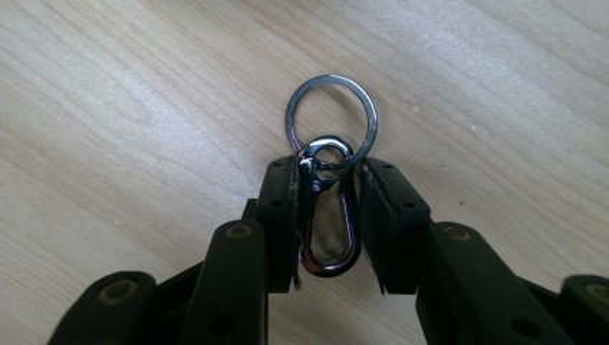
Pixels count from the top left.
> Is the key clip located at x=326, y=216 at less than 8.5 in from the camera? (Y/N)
Y
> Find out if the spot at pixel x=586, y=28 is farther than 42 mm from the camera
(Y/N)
Y
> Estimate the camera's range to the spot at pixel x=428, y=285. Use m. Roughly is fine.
Roughly 0.07 m
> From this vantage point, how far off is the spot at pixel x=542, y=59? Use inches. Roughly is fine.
Roughly 4 in
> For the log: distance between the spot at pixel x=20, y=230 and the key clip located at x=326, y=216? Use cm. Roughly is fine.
Roughly 12 cm
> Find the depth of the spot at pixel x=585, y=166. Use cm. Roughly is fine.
Roughly 10 cm
